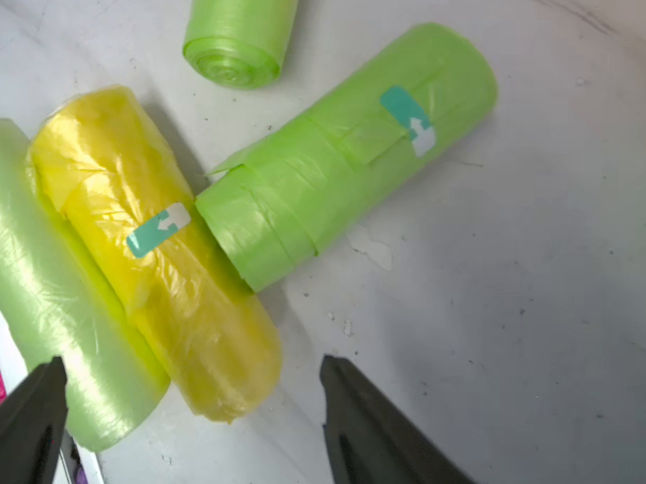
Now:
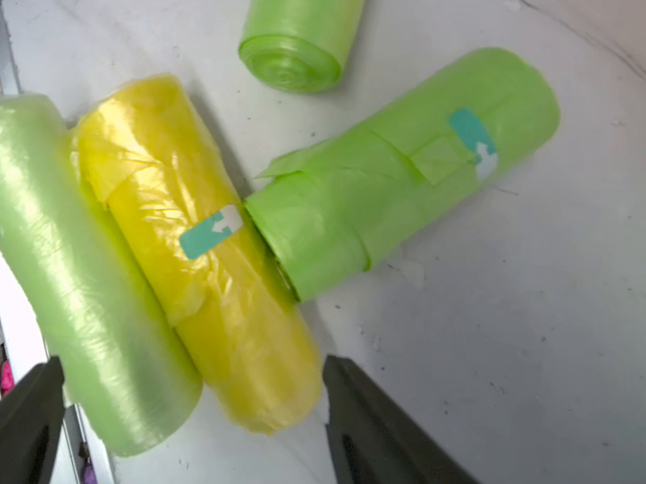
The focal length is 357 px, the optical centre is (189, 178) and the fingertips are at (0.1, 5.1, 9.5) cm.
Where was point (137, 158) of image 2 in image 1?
[84, 167]
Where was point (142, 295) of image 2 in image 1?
[103, 295]
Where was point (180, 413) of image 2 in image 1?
[144, 406]
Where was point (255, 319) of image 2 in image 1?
[203, 309]
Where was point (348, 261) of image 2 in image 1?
[292, 248]
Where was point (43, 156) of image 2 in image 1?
[3, 173]
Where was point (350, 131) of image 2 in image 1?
[291, 121]
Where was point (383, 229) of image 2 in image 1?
[325, 212]
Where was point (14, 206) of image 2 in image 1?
out of view
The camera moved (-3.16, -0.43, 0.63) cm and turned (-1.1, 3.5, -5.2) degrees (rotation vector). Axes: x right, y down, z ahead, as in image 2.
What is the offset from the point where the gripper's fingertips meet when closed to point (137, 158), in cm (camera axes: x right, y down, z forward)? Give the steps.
In image 1: (84, 167)
Lens distortion: small
Corrected for the turn = (84, 167) rotated by (1.1, -3.5, 5.2) degrees = (62, 149)
Shift in x = 62 - 137 = -75 px
Pixels from centre = 62 - 189 = -127 px
Depth = (focal length * move right - pixels from centre * move ahead) / shift = (357 * (-3.16) - (-127) * 0.63) / (-75) = (-1128.12 - (-80.01)) / (-75) = -1048.11 / (-75) = 14.0 cm
Right of the camera = (x - centre x) * depth / focal length = (137 - 189) * 14.0 / 357 = -2.0 cm
Down from the camera = (y - centre y) * depth / focal length = (158 - 178) * 14.0 / 357 = -0.8 cm
Offset = (right, down, depth) - fingertips = (-2.0, -0.8, 14.0) - (0.1, 5.1, 9.5) = (-2.1, -5.9, 4.5) cm
Would closing now pinch that exact spot? no
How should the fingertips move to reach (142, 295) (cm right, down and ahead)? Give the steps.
In image 1: (103, 295)
Lens distortion: small
Corrected for the turn = (103, 295) rotated by (1.1, -3.5, 5.2) degrees = (70, 280)
Shift in x = 70 - 142 = -72 px
Pixels from centre = 70 - 189 = -119 px
Depth = (focal length * move right - pixels from centre * move ahead) / shift = (357 * (-3.16) - (-119) * 0.63) / (-72) = (-1128.12 - (-74.97)) / (-72) = -1053.15 / (-72) = 14.6 cm
Right of the camera ~ -1.9 cm
Down from the camera ~ 4.5 cm
Offset = (right, down, depth) - fingertips = (-1.9, 4.5, 14.6) - (0.1, 5.1, 9.5) = (-2.0, -0.6, 5.1) cm
Would closing now pinch that exact spot? no
